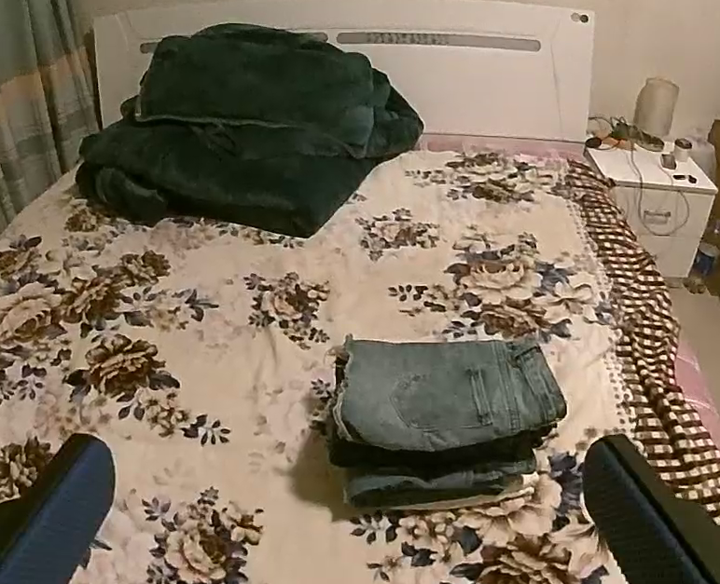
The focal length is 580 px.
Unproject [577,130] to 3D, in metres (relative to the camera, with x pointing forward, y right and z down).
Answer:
(2.020, 0.836, -0.611)

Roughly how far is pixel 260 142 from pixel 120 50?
0.954 meters

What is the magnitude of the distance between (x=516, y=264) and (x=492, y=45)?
965mm

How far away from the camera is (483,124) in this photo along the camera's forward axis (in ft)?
6.649

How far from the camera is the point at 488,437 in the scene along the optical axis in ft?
2.518

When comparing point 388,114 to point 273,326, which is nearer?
point 273,326

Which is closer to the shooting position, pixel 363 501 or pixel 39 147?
pixel 363 501

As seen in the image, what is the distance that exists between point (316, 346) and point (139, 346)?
381 millimetres

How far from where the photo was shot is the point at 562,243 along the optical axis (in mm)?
1457

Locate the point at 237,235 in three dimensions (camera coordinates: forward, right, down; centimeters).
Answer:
(149.1, -32.5, -15.0)

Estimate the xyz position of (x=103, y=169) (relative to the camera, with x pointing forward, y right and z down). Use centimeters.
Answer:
(153.1, -74.8, -35.4)

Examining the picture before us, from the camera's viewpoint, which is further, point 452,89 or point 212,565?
point 452,89

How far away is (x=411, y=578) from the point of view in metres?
0.769

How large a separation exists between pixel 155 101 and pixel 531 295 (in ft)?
3.994

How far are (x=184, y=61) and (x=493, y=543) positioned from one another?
1.599m

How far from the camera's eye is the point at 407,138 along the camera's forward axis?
191.0 centimetres

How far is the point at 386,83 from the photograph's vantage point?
1907 mm

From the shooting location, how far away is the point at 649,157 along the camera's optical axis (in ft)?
6.462

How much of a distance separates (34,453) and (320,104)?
4.176 feet

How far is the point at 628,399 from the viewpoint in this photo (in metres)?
1.019

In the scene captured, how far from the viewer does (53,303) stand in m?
1.254

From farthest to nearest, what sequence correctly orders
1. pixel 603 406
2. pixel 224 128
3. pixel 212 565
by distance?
pixel 224 128
pixel 603 406
pixel 212 565

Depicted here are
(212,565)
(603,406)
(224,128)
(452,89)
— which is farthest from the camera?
(452,89)
